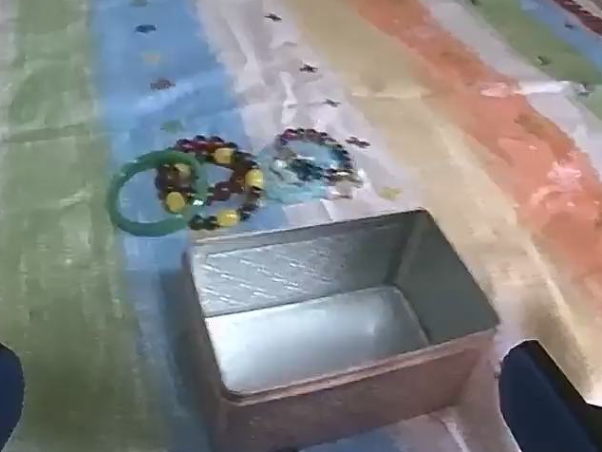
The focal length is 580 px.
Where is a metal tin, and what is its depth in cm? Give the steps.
Position in the image: (338, 329)
Opposite edges: (328, 224), (355, 433)
Apparent size = √((355 - 328)² + (433 - 224)²) = 211 px
Real size ≈ 11.1 cm
Distance = focal length · real size / apparent size = 580 · 11.1 / 211 = 30.5 cm
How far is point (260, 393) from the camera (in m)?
0.231
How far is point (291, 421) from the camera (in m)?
0.251
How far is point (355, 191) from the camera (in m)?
0.428
